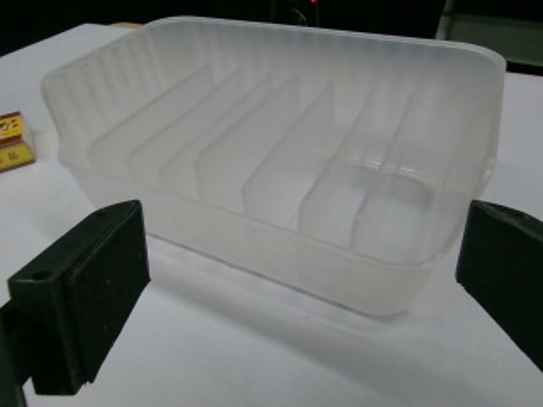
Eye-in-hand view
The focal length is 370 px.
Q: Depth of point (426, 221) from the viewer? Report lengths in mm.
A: 233 mm
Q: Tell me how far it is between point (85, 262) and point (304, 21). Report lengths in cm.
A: 202.7 cm
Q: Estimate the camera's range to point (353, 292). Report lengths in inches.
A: 6.7 in
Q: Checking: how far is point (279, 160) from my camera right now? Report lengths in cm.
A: 19.7 cm
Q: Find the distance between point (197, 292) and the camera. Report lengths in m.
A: 0.204 m
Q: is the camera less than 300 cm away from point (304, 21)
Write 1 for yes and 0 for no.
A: 1
